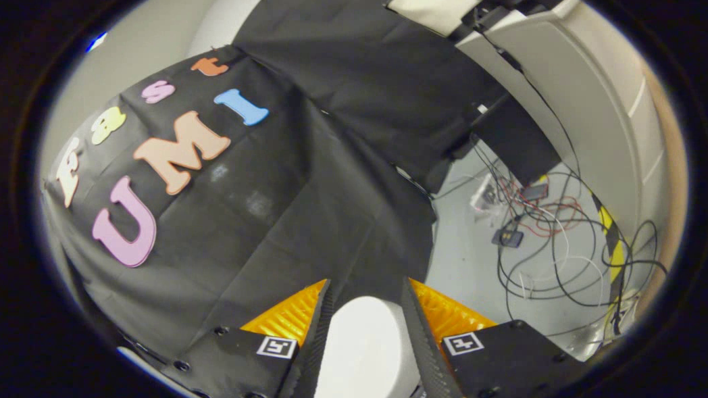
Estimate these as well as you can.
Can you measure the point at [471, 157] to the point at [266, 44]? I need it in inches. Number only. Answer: 60.4
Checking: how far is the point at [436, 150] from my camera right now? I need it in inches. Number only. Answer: 46.7
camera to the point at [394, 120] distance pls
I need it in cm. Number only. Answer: 110.7
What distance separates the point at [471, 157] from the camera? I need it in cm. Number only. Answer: 120.5
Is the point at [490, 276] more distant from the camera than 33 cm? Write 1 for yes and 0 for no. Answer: 1
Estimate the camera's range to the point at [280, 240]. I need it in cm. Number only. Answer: 73.0
